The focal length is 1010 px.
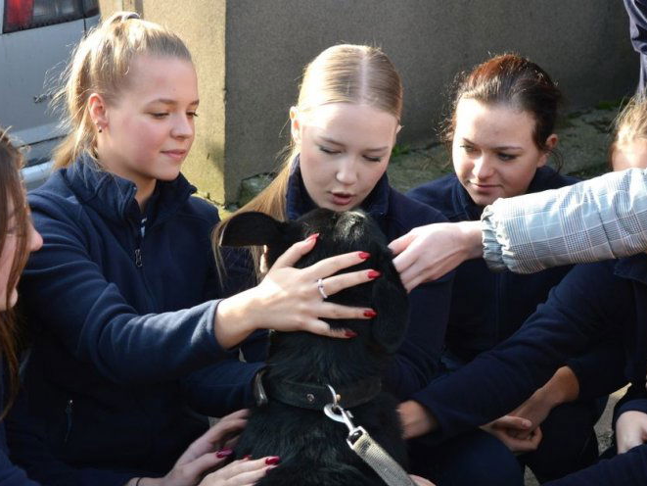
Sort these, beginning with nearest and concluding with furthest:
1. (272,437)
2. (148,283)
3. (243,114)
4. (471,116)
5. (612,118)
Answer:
(272,437), (148,283), (471,116), (243,114), (612,118)

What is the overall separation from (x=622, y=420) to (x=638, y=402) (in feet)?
0.34

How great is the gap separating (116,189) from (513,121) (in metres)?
1.56

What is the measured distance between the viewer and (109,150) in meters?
3.00

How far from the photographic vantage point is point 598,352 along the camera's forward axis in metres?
3.45

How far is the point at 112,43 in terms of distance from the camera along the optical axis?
10.1 ft

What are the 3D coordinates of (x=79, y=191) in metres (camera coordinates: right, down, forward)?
(-0.69, -0.14, 2.87)

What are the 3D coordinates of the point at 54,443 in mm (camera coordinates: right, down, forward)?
(-731, 544, 2776)

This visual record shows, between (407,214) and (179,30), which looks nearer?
(407,214)

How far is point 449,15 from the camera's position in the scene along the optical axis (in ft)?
21.7

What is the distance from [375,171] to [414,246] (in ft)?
2.02

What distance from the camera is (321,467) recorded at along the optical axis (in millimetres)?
2349

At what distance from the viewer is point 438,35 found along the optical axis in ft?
21.6

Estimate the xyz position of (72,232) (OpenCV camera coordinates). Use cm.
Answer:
(-67, -3, 274)

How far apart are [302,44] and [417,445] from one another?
3347 millimetres

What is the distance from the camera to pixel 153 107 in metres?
3.00

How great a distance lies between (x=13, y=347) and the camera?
250 cm

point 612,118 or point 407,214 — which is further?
point 612,118

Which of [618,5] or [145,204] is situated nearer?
[145,204]

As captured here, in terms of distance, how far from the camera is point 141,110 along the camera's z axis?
298cm

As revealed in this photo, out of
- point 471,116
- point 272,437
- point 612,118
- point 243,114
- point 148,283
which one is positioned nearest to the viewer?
point 272,437

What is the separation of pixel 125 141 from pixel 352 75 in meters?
0.78

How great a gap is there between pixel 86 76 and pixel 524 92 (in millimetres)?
1599
